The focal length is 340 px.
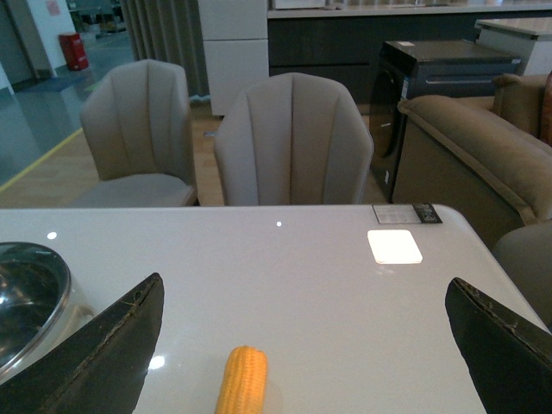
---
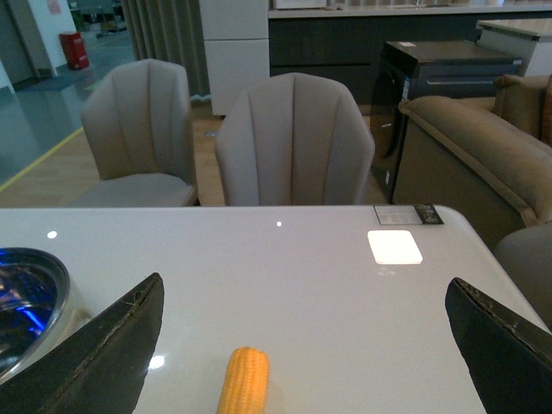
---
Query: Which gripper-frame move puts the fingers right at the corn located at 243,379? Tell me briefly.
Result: About 4.5 centimetres to the left, 28.1 centimetres down and 15.8 centimetres forward.
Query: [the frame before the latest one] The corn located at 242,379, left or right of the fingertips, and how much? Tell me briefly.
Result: 4.6 centimetres to the left, approximately.
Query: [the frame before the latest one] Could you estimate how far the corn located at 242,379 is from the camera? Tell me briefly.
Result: Looks like 37.9 centimetres.
